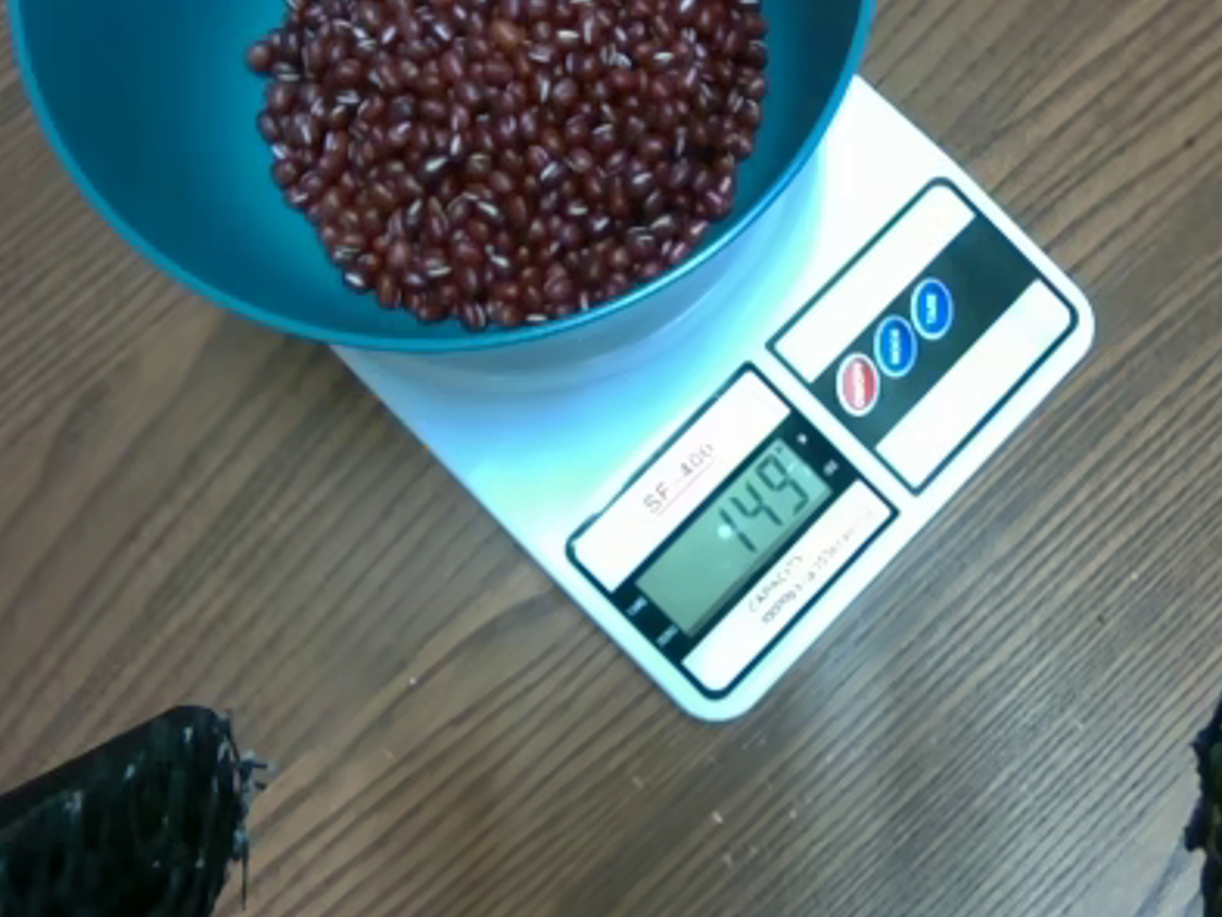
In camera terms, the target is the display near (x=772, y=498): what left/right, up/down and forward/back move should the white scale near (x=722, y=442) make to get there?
Right 13 millimeters, down 14 millimeters and forward 1 millimeter.
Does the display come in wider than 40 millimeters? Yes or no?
No.
